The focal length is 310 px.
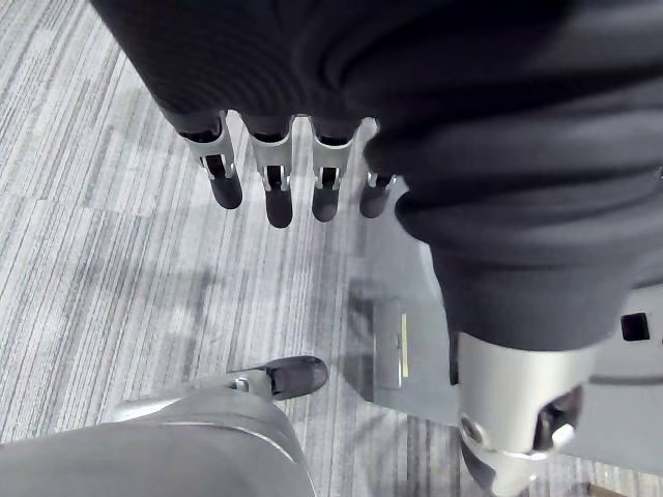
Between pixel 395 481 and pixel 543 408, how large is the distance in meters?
0.597

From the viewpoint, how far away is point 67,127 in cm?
61.0

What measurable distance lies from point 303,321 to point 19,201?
1.803 feet

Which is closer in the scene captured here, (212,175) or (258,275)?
(212,175)

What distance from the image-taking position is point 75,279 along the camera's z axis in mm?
538

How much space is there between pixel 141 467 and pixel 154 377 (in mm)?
475

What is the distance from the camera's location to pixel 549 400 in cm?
6.6

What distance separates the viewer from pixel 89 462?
0.384 feet

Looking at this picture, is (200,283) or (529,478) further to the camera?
(200,283)

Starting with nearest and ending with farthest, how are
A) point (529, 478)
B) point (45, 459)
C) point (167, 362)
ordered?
point (529, 478)
point (45, 459)
point (167, 362)

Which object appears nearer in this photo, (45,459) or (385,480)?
(45,459)

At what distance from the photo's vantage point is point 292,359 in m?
0.542

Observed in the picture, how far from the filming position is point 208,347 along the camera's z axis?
54.8cm

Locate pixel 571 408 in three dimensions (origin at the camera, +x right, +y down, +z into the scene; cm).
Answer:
(5.2, 3.4, 7.0)

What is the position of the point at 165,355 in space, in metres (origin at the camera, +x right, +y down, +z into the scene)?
(-0.295, 0.165, 0.532)

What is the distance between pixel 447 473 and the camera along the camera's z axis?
564mm

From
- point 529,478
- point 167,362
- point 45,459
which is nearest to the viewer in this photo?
point 529,478

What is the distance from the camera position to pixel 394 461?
0.553 m

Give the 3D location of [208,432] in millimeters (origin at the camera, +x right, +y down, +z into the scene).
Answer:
(-73, 97, 176)

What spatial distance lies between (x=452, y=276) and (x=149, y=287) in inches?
24.01

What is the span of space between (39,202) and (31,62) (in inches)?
12.86

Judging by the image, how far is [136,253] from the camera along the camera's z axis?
1.864 ft

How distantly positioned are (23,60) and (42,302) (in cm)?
52.0
